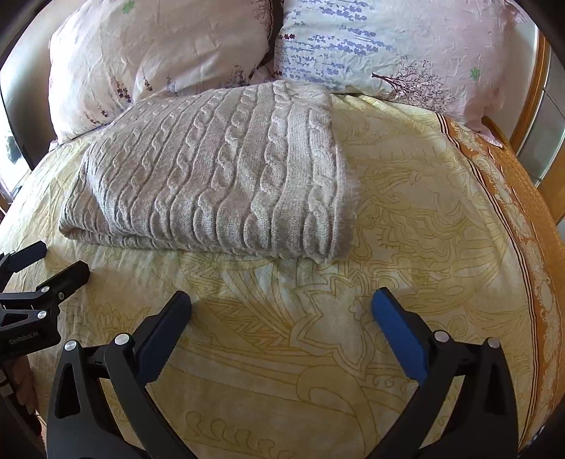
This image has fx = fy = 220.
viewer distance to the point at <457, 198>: 5.8 inches
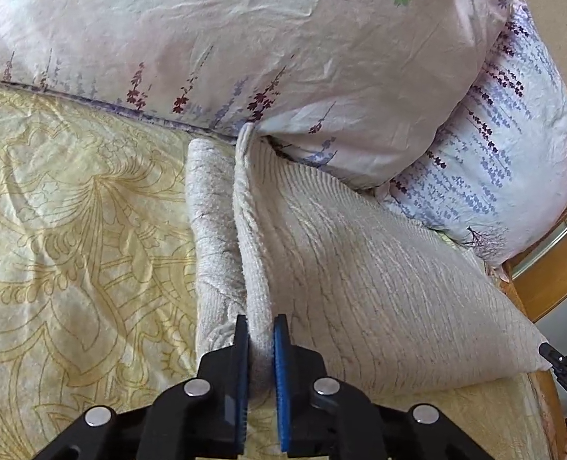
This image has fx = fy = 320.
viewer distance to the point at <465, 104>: 14.2 inches
